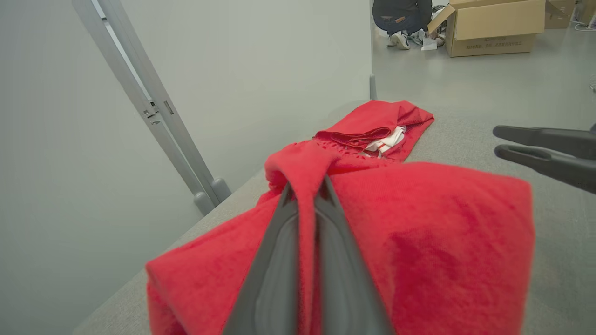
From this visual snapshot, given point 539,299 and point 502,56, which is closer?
point 539,299

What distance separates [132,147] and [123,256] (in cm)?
27.5

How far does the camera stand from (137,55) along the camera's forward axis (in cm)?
47.5

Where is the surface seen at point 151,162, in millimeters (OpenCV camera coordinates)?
(-357, 4, 544)

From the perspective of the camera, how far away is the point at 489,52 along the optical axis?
2.165 meters

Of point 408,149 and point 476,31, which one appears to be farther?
point 476,31

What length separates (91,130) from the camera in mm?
442

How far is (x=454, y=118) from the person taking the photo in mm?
475

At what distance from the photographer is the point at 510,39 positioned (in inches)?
77.61

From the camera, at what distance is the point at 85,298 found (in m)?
0.494

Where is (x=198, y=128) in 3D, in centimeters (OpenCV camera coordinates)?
(-27.2, -8.8, 61.8)

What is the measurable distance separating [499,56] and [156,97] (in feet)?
9.508

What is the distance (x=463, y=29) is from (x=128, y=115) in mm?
2758

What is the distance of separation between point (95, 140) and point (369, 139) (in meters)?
0.547

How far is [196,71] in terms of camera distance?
0.578 meters

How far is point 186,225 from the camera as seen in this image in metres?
0.659

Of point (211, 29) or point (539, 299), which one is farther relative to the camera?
point (211, 29)
